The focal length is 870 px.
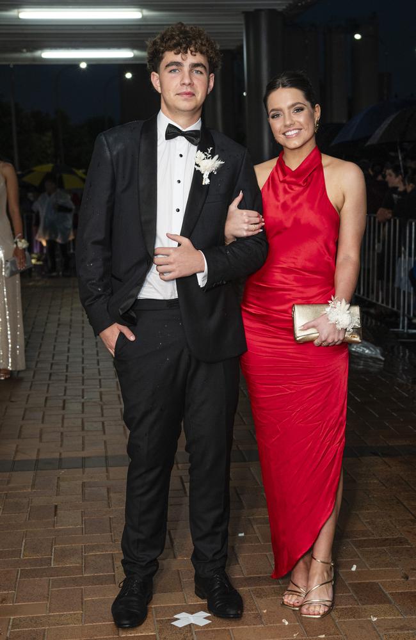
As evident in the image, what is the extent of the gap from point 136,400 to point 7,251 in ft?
16.1

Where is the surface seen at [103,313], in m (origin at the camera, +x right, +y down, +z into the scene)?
(-0.42, -0.03, 3.53)

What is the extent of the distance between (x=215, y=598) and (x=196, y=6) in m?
13.2

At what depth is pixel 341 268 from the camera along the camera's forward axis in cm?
373

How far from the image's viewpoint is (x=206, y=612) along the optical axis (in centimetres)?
371

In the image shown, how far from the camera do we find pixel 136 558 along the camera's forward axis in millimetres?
3740

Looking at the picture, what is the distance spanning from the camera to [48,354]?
32.3 feet

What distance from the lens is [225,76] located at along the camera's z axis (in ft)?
76.9

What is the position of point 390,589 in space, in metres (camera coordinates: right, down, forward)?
(0.82, 1.21, 3.92)

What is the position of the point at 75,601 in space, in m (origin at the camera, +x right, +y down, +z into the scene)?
(-0.58, 1.24, 3.83)

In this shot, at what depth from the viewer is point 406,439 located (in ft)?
20.8

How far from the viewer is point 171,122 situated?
354 cm

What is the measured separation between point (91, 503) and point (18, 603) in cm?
128

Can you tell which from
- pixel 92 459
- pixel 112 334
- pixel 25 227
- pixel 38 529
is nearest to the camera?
pixel 112 334

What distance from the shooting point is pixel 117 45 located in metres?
20.2

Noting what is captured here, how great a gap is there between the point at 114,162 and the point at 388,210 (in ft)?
26.9

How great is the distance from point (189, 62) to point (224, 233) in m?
0.70

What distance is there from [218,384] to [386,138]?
8576mm

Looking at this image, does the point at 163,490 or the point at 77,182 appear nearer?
the point at 163,490

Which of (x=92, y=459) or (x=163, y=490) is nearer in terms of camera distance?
(x=163, y=490)

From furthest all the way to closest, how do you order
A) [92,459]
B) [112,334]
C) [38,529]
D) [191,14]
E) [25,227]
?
1. [25,227]
2. [191,14]
3. [92,459]
4. [38,529]
5. [112,334]

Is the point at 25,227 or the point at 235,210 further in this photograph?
the point at 25,227

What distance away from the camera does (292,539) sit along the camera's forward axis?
380 centimetres
